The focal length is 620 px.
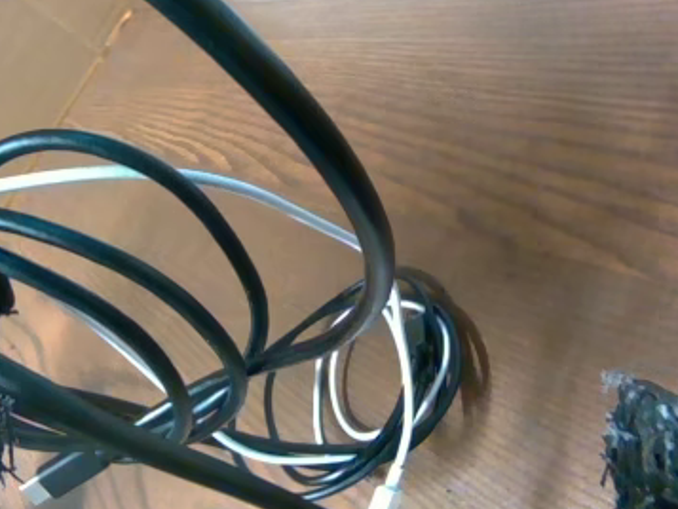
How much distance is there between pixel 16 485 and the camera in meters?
0.525

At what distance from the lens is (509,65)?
382 mm

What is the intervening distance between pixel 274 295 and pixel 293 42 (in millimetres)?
265

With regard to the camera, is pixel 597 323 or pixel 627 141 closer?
pixel 597 323

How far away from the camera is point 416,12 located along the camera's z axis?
0.464m

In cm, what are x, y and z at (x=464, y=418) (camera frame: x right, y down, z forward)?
(5.8, 7.7, 30.2)

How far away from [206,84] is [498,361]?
46.5cm

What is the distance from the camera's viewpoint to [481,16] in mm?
419

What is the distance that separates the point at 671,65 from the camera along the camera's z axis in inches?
12.40

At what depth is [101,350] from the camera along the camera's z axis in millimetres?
534

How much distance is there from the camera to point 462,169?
1.214 ft

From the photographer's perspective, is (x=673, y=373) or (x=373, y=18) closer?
(x=673, y=373)

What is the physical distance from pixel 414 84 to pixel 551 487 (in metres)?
0.272

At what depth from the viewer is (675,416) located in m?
0.087

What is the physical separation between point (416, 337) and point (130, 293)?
0.323m

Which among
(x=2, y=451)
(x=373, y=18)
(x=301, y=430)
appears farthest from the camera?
(x=373, y=18)

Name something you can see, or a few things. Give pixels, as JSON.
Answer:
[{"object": "looped cables", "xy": [255, 291]}]

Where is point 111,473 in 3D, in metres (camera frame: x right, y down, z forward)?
(-0.168, 0.161, 0.449)
